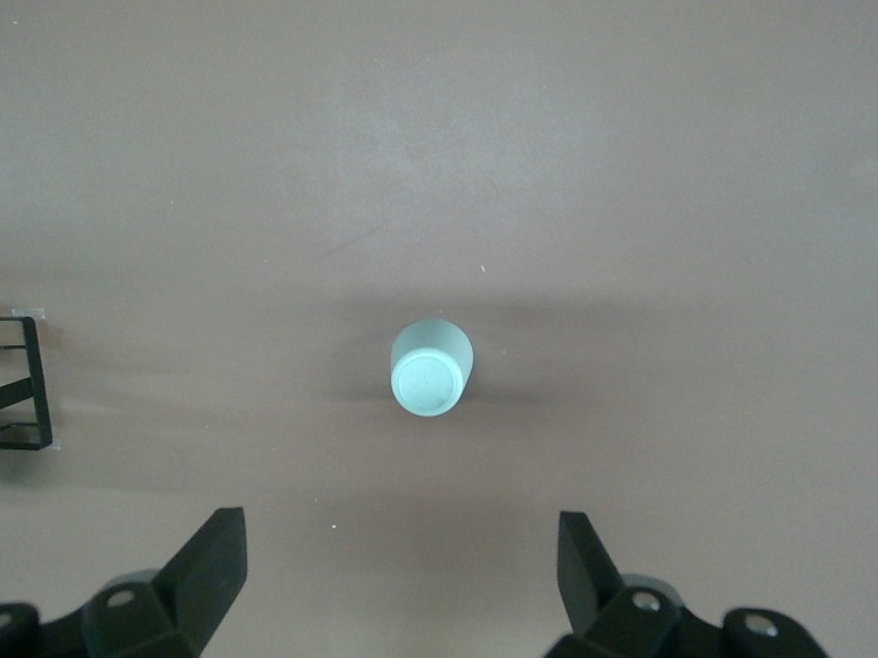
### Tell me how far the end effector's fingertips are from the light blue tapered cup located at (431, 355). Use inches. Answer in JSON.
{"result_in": 9.9}

